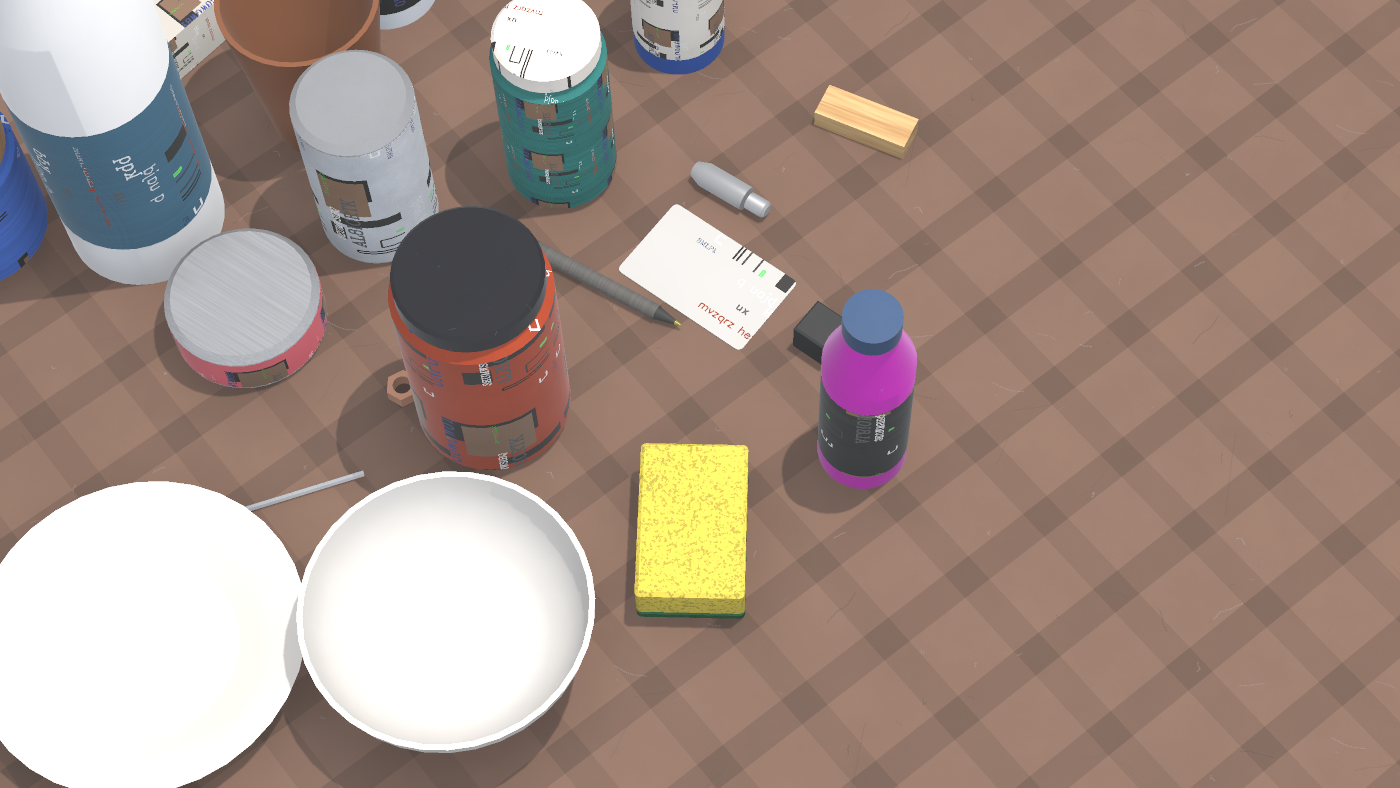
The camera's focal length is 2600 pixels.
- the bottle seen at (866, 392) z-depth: 4 feet
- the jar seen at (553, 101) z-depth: 4 feet
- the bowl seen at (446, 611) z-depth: 4 feet
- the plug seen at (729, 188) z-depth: 5 feet
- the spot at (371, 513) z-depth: 4 feet
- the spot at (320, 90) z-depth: 4 feet
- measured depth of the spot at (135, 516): 5 feet
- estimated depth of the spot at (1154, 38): 5 feet
